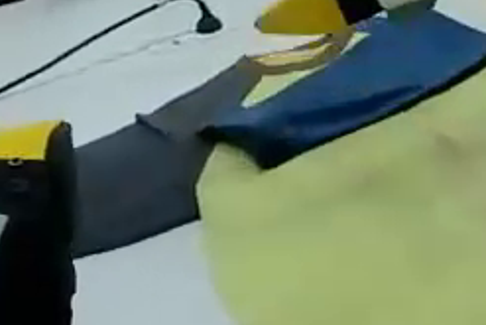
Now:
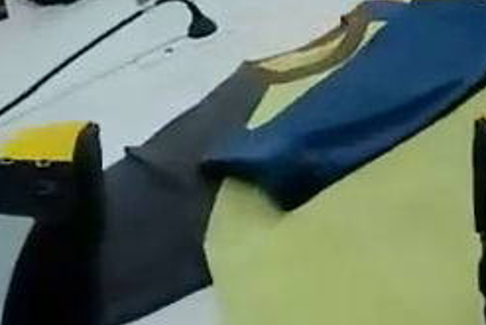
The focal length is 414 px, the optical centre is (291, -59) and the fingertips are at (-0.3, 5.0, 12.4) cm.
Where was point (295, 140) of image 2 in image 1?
[279, 118]
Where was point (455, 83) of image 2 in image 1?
[415, 87]
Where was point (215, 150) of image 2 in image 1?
[213, 120]
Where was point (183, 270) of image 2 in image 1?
[178, 208]
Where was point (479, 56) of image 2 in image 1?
[440, 67]
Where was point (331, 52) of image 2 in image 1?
[317, 54]
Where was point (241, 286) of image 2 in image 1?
[224, 223]
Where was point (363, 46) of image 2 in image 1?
[345, 51]
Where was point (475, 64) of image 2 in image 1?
[435, 73]
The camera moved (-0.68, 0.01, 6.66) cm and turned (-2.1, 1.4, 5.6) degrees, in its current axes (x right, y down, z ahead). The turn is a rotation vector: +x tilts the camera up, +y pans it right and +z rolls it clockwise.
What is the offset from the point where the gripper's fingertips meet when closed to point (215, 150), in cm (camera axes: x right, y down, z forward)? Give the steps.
Match in image 1: (213, 120)
Lens distortion: too large to triangulate
Depth: about 25.4 cm
Right of the camera: about -5.2 cm
Down from the camera: about 14.3 cm
From the fingertips = (right, down, depth) - fingertips = (-5.2, 14.3, 25.4) - (-0.3, 5.0, 12.4) = (-4.9, 9.3, 13.0) cm
Would the fingertips close on that exact spot? no
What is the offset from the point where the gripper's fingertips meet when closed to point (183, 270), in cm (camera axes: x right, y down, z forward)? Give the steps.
Match in image 1: (178, 208)
Lens distortion: too large to triangulate
Depth: about 16.0 cm
Right of the camera: about -5.6 cm
Down from the camera: about 17.2 cm
From the fingertips = (right, down, depth) - fingertips = (-5.6, 17.2, 16.0) - (-0.3, 5.0, 12.4) = (-5.3, 12.2, 3.6) cm
Would the fingertips close on that exact spot? no
